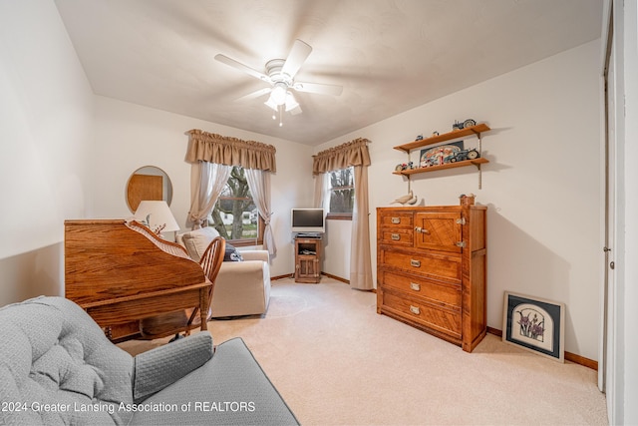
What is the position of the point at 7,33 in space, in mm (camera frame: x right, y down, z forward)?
(-1470, -847, 1071)

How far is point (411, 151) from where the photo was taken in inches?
116

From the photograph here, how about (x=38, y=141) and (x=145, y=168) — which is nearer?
(x=38, y=141)

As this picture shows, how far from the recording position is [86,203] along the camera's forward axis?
2414 millimetres

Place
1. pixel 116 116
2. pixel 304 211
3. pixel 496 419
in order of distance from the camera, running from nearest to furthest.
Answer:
pixel 496 419 < pixel 116 116 < pixel 304 211

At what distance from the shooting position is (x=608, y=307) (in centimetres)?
137

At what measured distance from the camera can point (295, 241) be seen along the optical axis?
3953mm

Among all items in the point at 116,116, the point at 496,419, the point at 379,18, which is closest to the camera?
the point at 496,419

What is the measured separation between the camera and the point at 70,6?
150cm

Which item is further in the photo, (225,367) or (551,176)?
(551,176)

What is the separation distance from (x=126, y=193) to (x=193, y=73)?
67.9 inches

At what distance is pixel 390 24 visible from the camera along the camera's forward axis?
161cm

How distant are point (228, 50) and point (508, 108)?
2604 mm

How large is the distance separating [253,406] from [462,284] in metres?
1.91

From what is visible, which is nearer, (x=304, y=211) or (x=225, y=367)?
(x=225, y=367)

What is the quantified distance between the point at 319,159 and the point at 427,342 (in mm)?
3246

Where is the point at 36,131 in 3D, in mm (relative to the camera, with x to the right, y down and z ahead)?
(-1664, -481, 1337)

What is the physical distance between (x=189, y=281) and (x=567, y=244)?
114 inches

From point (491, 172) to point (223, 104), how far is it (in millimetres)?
3102

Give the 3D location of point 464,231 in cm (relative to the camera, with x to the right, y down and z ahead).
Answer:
(128, 17, 201)

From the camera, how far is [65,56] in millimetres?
1696

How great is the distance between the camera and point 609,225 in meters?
1.43

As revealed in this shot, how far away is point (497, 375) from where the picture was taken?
167 centimetres
